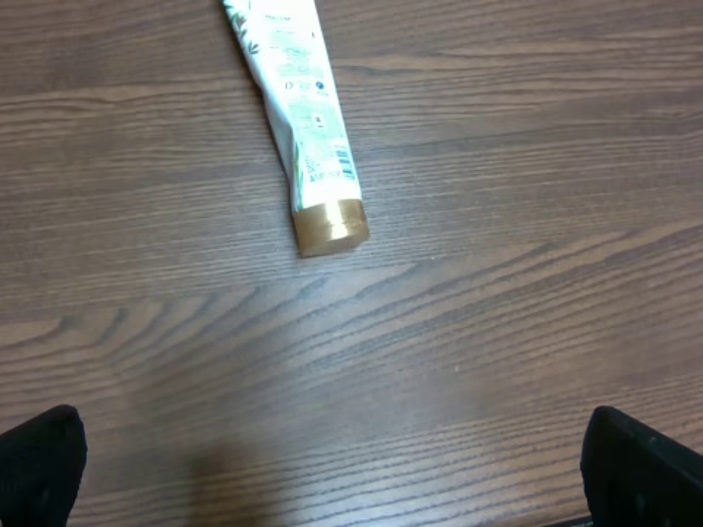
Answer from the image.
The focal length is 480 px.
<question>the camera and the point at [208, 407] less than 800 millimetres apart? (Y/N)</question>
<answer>Y</answer>
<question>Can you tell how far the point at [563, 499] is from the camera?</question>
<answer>roughly 362 millimetres</answer>
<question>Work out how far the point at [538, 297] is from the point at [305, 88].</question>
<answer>roughly 232 millimetres</answer>
